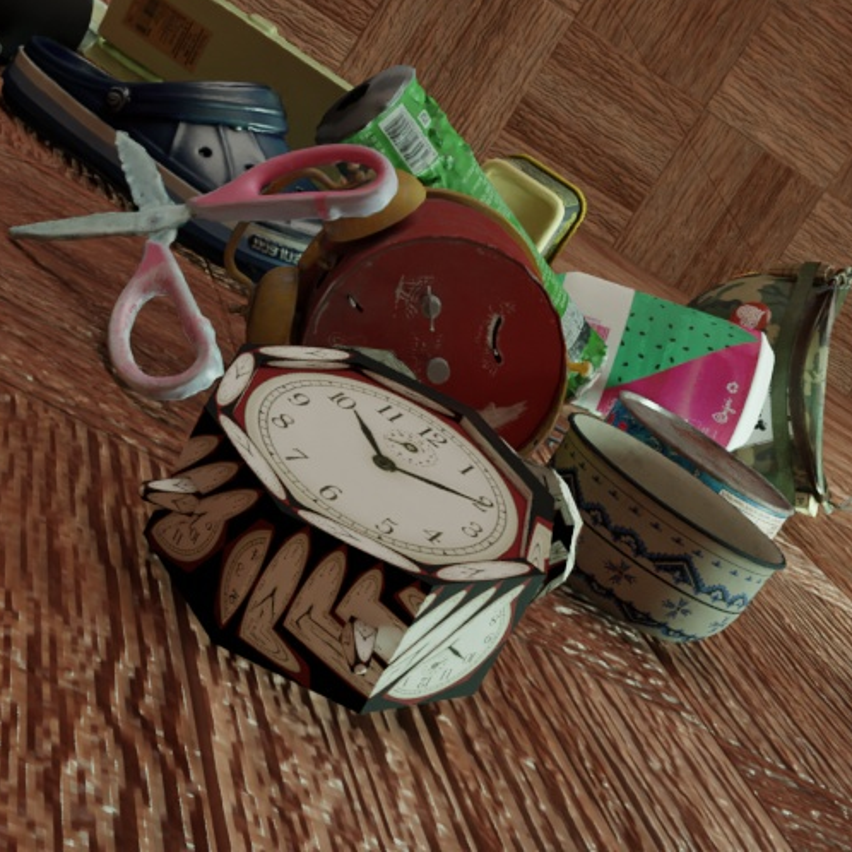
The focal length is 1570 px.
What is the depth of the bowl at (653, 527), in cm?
70.3
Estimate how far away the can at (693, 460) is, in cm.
98.2
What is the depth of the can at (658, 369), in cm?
108.2
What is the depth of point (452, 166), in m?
0.90
